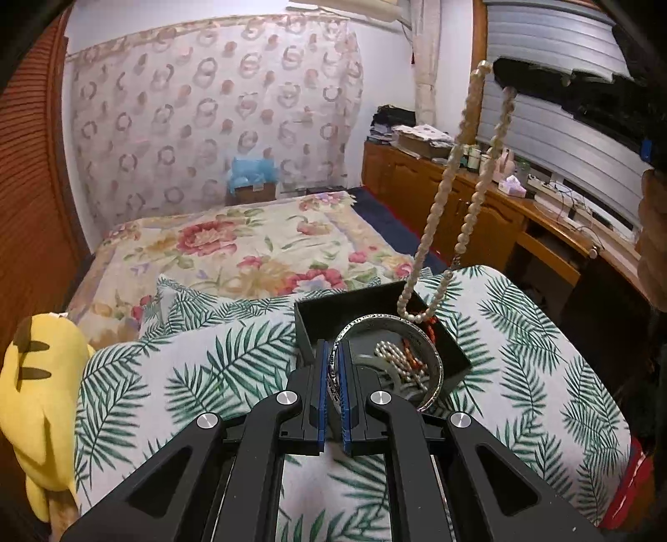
Q1. Let me know how far beyond the spot at (x=260, y=417) the spot at (x=460, y=86) sits along the viewing direction. I need it in millimetres.
A1. About 1264 mm

Q2. What's the camera depth reading for the spot at (x=515, y=198)? I need it in millimetres.
A2. About 1074 mm

Q3. The spot at (x=515, y=198) from the spot at (x=460, y=86), distance? I need it in millimetres.
A3. About 1072 mm

Q4. is the spot at (x=366, y=221) further away than 490 mm from cam
A4. Yes

Q5. Find the distance between the spot at (x=388, y=209) and the camera. I need it in millimetres.
A5. About 1260 mm

